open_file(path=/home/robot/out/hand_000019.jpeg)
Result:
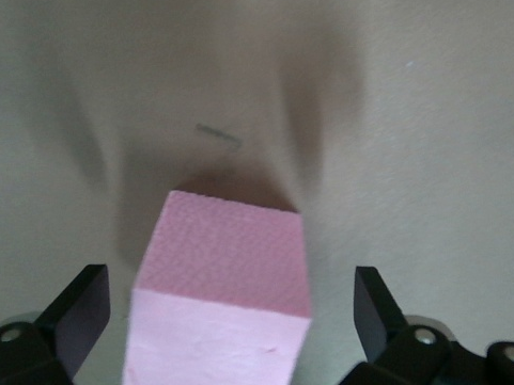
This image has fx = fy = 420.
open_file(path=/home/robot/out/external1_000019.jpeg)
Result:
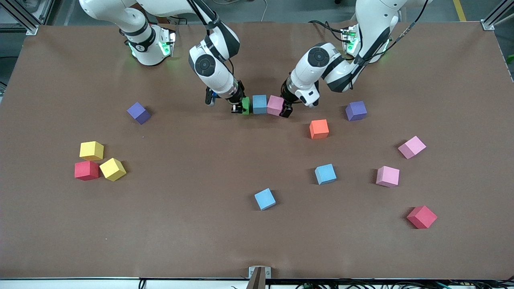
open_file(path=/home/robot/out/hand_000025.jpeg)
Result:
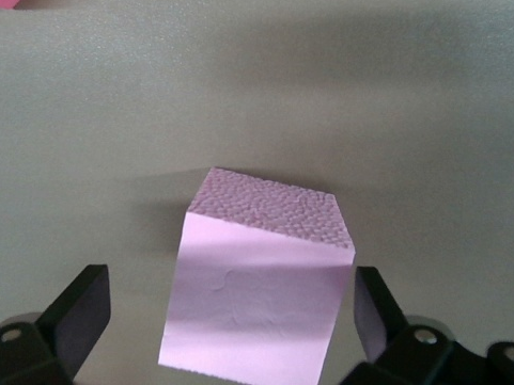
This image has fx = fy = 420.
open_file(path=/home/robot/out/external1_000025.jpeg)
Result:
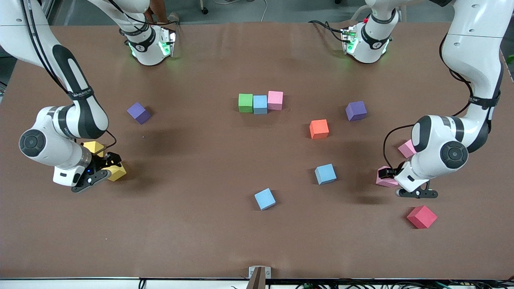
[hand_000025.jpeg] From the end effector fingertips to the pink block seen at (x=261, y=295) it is 0.024 meters.
